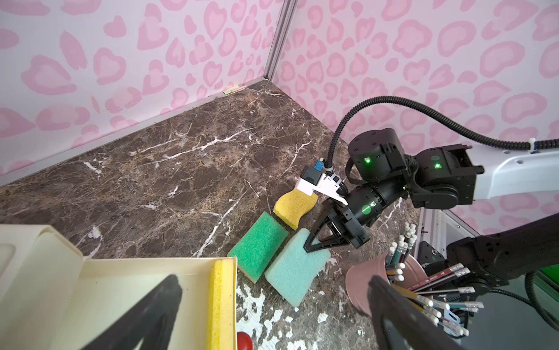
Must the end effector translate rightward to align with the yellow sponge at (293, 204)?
yes
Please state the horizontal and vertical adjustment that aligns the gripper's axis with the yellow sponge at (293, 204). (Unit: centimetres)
The alignment correction needed for the yellow sponge at (293, 204) in the tool frame is 4.7 cm to the right and 17.0 cm down.
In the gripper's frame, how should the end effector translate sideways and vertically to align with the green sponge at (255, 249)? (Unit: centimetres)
The sideways and vertical offset from the gripper's axis to the green sponge at (255, 249) is 3.4 cm to the left and 19.5 cm down.
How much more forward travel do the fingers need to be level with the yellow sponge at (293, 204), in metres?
Roughly 0.305 m ahead of the tips.
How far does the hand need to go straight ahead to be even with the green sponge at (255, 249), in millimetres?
Around 205 mm forward.
